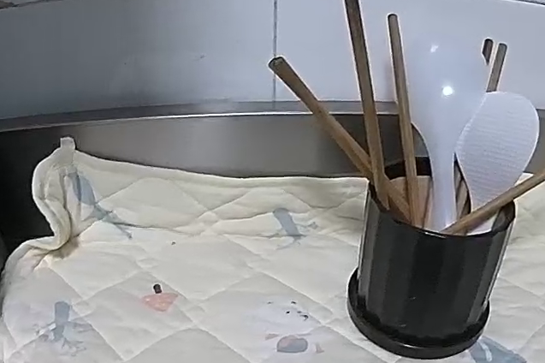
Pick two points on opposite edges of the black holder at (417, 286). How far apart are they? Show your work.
Actual span ≈ 9.5 cm
Edges: (360, 260), (491, 287)
Span in pixels = √((491 − 360)² + (287 − 260)²) = 134 px
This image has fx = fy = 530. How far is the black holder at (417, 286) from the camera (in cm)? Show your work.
Distance from the camera = focal length × actual span / span in pixels = 530 × 9.5 / 134 = 37.6 cm
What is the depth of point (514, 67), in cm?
46.6
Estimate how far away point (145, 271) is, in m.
0.42
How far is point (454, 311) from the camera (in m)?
0.36
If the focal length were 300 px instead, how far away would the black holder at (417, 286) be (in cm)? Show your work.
Distance from the camera = focal length × actual span / span in pixels = 300 × 9.5 / 134 = 21.3 cm
